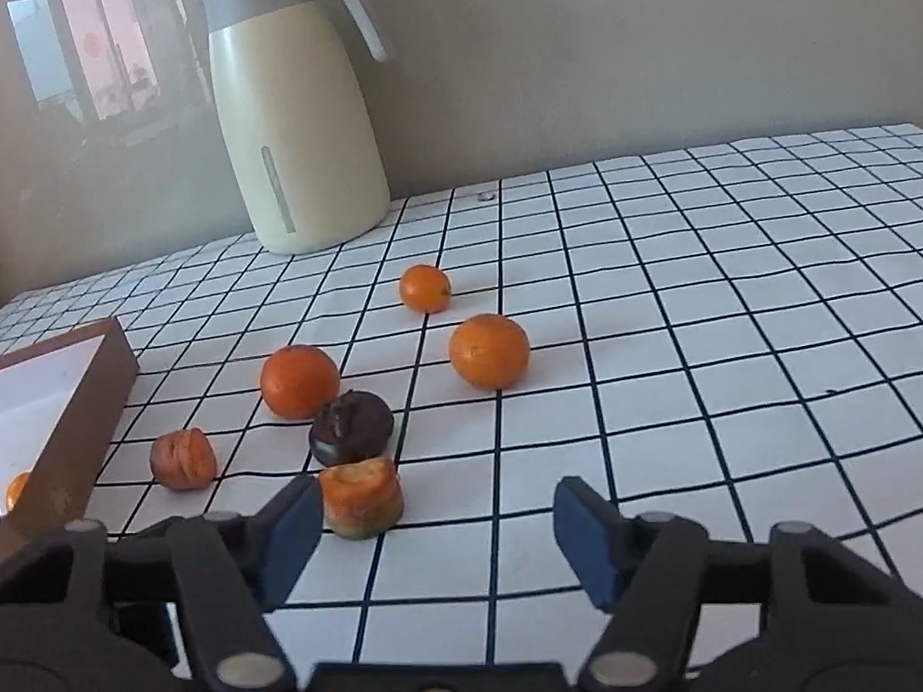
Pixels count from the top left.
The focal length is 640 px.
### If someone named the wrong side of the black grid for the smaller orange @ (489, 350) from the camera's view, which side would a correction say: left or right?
left

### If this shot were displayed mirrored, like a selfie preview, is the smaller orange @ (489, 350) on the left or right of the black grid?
right

